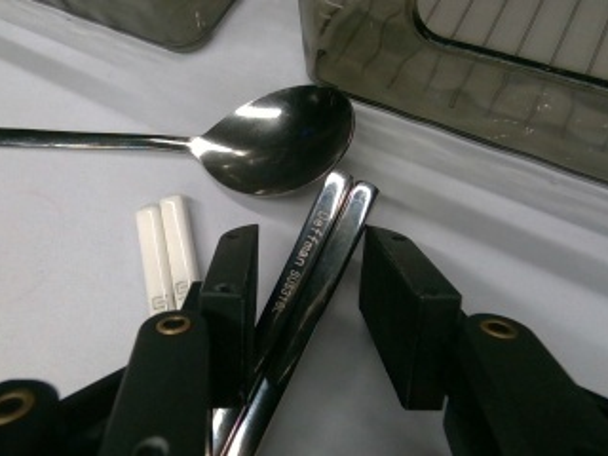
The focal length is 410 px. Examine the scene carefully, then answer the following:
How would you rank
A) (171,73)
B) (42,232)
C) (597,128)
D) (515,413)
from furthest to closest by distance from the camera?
(171,73) → (42,232) → (597,128) → (515,413)

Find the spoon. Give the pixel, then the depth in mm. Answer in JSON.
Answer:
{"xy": [266, 143], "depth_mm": 114}

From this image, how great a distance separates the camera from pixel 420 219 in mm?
119

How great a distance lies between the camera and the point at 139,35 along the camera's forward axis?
151mm

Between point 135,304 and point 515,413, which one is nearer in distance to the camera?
point 515,413

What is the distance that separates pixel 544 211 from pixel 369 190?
0.182 feet

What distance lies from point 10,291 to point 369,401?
0.11m

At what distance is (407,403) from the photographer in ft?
0.23

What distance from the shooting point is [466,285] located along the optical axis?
111 mm

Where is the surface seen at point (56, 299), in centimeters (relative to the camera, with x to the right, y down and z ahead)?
(-7.4, 2.1, 11.7)

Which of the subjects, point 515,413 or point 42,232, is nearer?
point 515,413

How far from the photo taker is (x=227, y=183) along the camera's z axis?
0.392 ft

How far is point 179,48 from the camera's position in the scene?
0.483 ft

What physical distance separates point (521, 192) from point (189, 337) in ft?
0.33

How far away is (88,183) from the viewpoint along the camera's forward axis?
131mm

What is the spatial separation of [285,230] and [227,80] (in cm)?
6.1

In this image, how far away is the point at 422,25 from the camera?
10.2 centimetres

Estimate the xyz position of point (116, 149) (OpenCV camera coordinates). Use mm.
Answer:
(-64, -27, 135)

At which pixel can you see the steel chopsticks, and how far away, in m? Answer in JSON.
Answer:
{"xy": [314, 253], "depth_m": 0.090}
